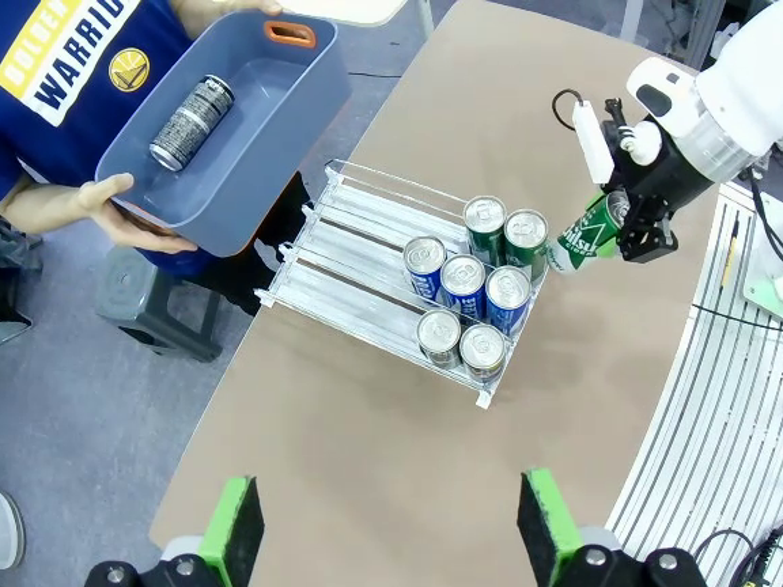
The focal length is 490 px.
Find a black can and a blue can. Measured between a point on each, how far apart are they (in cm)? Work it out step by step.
Black can: at (208, 102), depth ≈ 55.1 cm
Blue can: at (462, 275), depth ≈ 55.3 cm
Offset in the image plane ≈ 38.9 cm
Depth offset = 55.3 − 55.1 = 0.2 cm
Straight-line distance = √(offset in the image plane² + depth offset²) = √(38.9² + 0.2²) = 38.9 cm
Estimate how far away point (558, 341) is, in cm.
65.1
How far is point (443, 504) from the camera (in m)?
0.626
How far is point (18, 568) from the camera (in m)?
1.629
